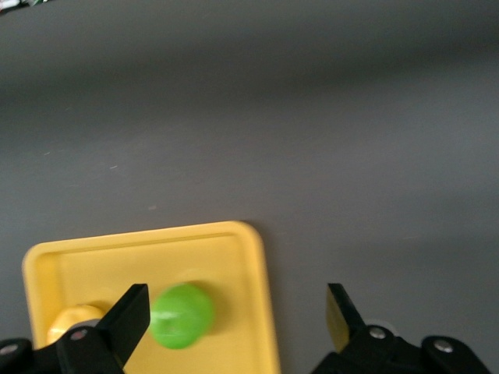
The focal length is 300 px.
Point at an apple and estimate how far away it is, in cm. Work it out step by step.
Pixel: (182, 315)
Opposite edges: (161, 293), (200, 338)
Size in the image = sqrt((200 - 161)**2 + (338 - 293)**2) = 60 px
Physical size ~ 7.1 cm
Distance = focal length * physical size / size in the image = 300 * 7.1 / 60 = 35.5 cm
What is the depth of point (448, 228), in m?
0.378
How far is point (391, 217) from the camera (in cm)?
38.4
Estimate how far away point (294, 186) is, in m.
0.394
